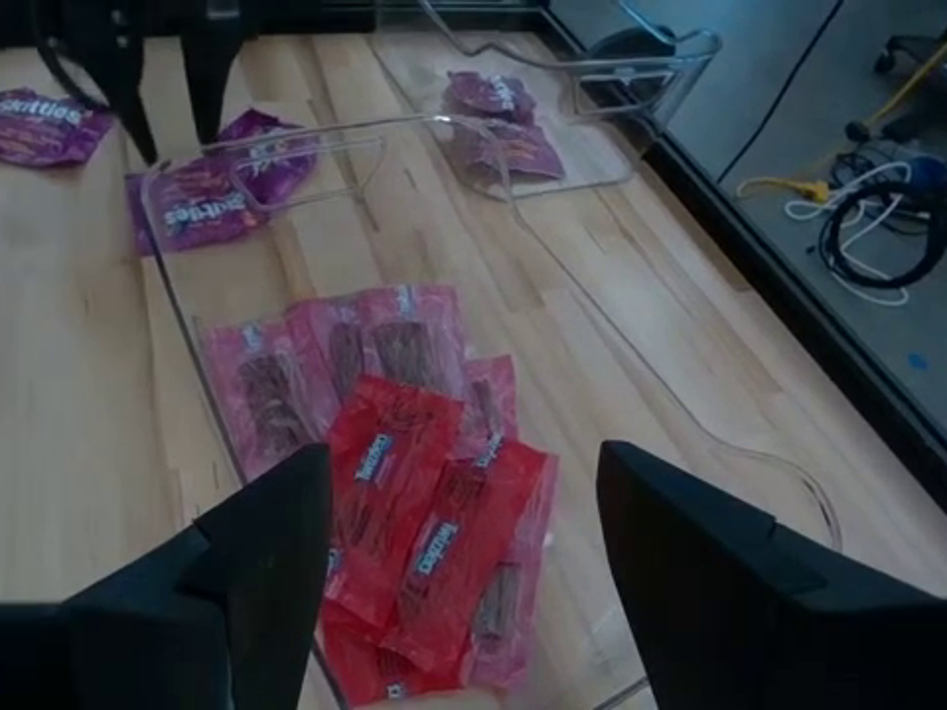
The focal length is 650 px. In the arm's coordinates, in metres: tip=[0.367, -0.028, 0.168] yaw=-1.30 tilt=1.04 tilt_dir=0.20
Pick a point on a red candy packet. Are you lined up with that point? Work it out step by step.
Red candy packet: pixel (395, 426)
Spot straight below the gripper: (365, 693)
Gap right in the picture ≈ 0.011 m
Gap up in the picture ≈ 0.109 m
Picture right, in the arm's axes = (cos(yaw), sin(yaw)) = (cos(-1.30), sin(-1.30)) = (0.267, -0.964)
Picture up, in the arm's axes = (-sin(yaw), cos(yaw)) = (0.964, 0.267)
Move = gap right × picture right + gap up × picture up = 0.011 × (0.267, -0.964) + 0.109 × (0.964, 0.267) = (0.108, 0.018) m
New position = tip + move = (0.367, -0.028) + (0.108, 0.018) = (0.475, -0.010) m
Length of the move = √(0.108² + 0.018²) = 0.109 m
Lined up (within 0.02 m)? 0.109 ≥ 0.02, so no
